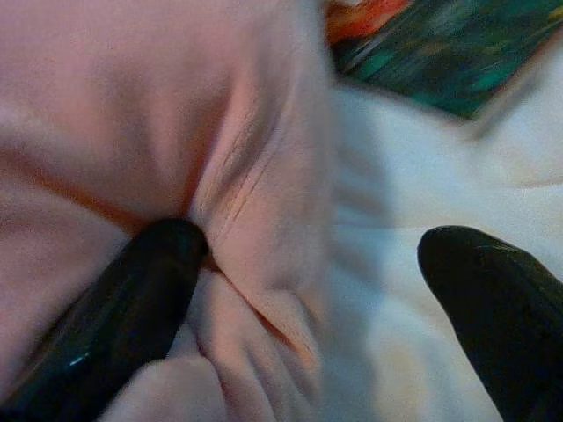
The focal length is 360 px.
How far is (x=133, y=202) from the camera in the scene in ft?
0.270

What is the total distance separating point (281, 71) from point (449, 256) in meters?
0.061

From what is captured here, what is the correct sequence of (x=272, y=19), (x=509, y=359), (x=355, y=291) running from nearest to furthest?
(x=509, y=359) < (x=272, y=19) < (x=355, y=291)

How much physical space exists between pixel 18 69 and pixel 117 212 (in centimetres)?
3.3

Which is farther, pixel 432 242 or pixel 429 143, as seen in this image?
pixel 429 143

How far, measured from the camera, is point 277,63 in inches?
3.46

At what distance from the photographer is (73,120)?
7.1 centimetres

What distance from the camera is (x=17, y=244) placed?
68 millimetres

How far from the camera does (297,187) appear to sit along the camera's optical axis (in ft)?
0.306

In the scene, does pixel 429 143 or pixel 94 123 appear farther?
pixel 429 143

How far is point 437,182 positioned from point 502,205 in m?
0.027

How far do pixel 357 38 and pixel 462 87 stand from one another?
75 mm

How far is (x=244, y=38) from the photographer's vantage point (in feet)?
0.270

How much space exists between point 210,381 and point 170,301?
0.062 feet

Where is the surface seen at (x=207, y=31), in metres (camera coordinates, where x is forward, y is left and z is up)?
(0.079, 0.016, 0.039)

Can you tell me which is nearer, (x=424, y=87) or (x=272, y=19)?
(x=272, y=19)

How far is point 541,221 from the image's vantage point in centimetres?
14.4

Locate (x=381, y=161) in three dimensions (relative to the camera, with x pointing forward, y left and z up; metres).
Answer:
(0.171, -0.048, 0.022)

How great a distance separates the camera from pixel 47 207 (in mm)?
71

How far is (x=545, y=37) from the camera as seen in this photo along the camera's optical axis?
0.161 meters

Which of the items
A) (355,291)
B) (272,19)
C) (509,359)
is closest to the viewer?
(509,359)

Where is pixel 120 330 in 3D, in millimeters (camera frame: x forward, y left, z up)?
(61, 27, -21)
